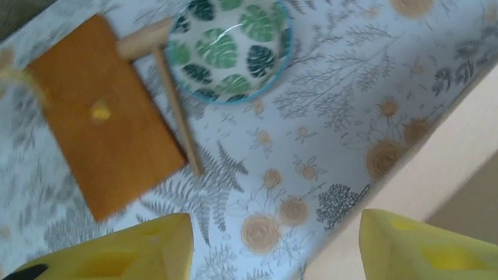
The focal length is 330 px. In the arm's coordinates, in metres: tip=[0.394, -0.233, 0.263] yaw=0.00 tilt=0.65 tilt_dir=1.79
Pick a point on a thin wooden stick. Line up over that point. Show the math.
Thin wooden stick: at (178, 112)
Where the gripper would land: (316, 183)
Gap right in the picture ≈ -0.145 m
Gap up in the picture ≈ 0.077 m
Picture right, in the arm's axes = (cos(yaw), sin(yaw)) = (cos(0.00), sin(0.00)) = (1.000, 0.000)
Picture up, in the arm's axes = (-sin(yaw), cos(yaw)) = (0.000, 1.000)
Move = gap right × picture right + gap up × picture up = -0.145 × (1.000, 0.000) + 0.077 × (0.000, 1.000) = (-0.145, 0.077) m
Goal = tip + move = (0.394, -0.233) + (-0.145, 0.077) = (0.249, -0.156) m
Distance to move = √((-0.145)² + 0.077²) = 0.164 m
Lined up to begin with (within 0.02 m)? 0.164 ≥ 0.02, so no
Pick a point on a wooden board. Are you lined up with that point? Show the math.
Wooden board: at (115, 150)
Where the gripper would land: (316, 183)
Gap right in the picture ≈ -0.215 m
Gap up in the picture ≈ 0.038 m
Picture right, in the arm's axes = (cos(yaw), sin(yaw)) = (cos(0.00), sin(0.00)) = (1.000, 0.000)
Picture up, in the arm's axes = (-sin(yaw), cos(yaw)) = (0.000, 1.000)
Move = gap right × picture right + gap up × picture up = -0.215 × (1.000, 0.000) + 0.038 × (0.000, 1.000) = (-0.215, 0.038) m
Goal = tip + move = (0.394, -0.233) + (-0.215, 0.038) = (0.179, -0.195) m
Distance to move = √((-0.215)² + 0.038²) = 0.218 m
Lined up (within 0.02 m)? 0.218 ≥ 0.02, so no
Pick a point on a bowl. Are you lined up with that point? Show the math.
Bowl: at (227, 41)
Where the gripper would land: (316, 183)
Gap right in the picture ≈ -0.089 m
Gap up in the picture ≈ 0.153 m
Picture right, in the arm's axes = (cos(yaw), sin(yaw)) = (cos(0.00), sin(0.00)) = (1.000, 0.000)
Picture up, in the arm's axes = (-sin(yaw), cos(yaw)) = (0.000, 1.000)
Move = gap right × picture right + gap up × picture up = -0.089 × (1.000, 0.000) + 0.153 × (0.000, 1.000) = (-0.089, 0.153) m
Goal = tip + move = (0.394, -0.233) + (-0.089, 0.153) = (0.305, -0.080) m
Distance to move = √((-0.089)² + 0.153²) = 0.177 m
Lined up (within 0.02 m)? 0.177 ≥ 0.02, so no
